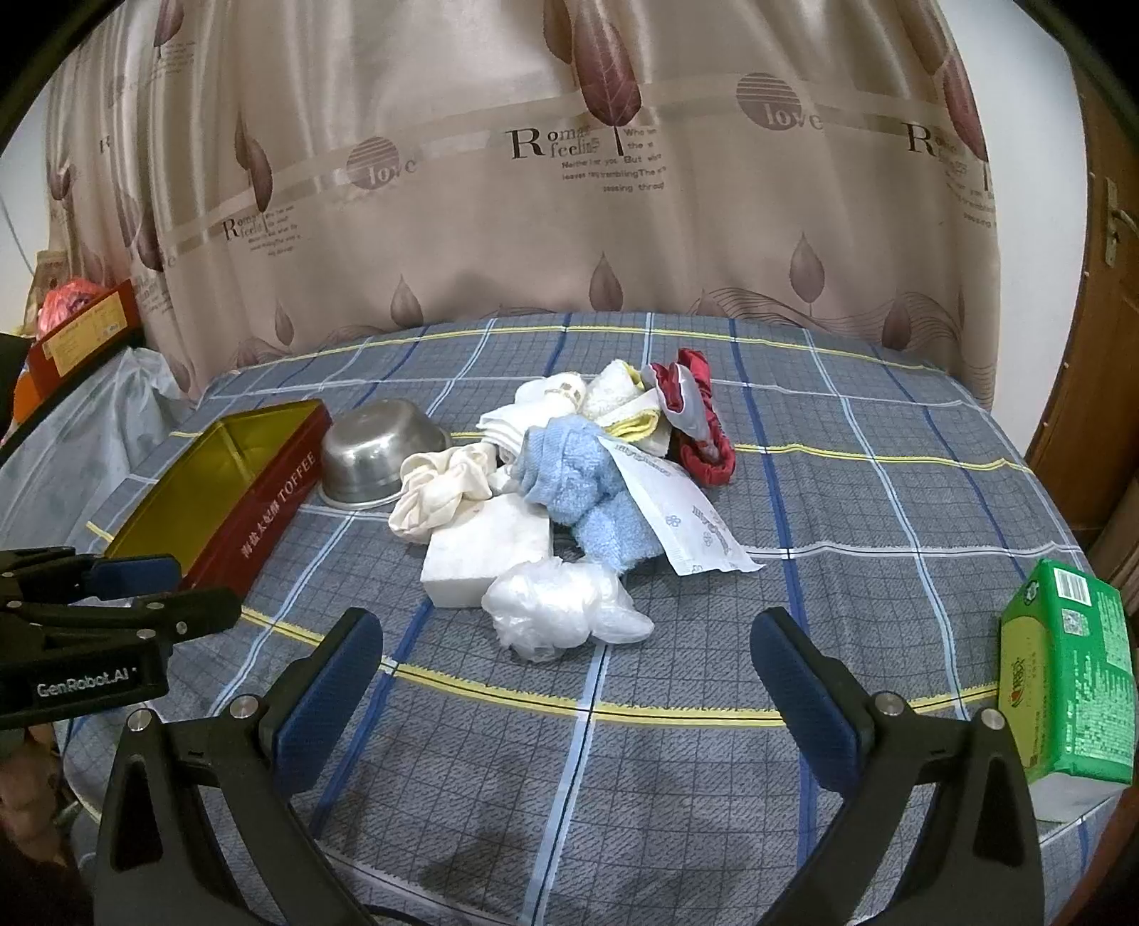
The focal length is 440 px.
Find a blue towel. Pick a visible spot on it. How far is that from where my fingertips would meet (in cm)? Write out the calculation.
Where the fingertips would meet: pixel (571, 604), depth ≈ 12.9 cm
Blue towel: pixel (581, 485), depth ≈ 24.2 cm
Ahead = object depth - fingertip depth = 24.2 - 12.9 = 11.3 cm
Right of the fingertips ≈ 0.7 cm
Down from the fingertips ≈ -3.5 cm
Straight-line distance = √(ahead² + right² + down²) = √(11.3² + 0.7² + (-3.5)²) = 11.9 cm
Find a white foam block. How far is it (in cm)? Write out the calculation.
Pixel: (492, 553)
Edges: (425, 591), (540, 511)
Span in pixels = √((540 - 425)² + (591 - 511)²) = 140 px
True span ≈ 8.0 cm
Depth = focal length · true span / span in pixels = 440 · 8.0 / 140 = 25.1 cm
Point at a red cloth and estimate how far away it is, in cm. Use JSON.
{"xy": [702, 417], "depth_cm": 25.9}
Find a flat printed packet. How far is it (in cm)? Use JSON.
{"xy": [680, 517], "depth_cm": 21.2}
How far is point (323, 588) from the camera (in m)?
0.252
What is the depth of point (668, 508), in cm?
21.6
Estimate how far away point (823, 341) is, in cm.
47.5
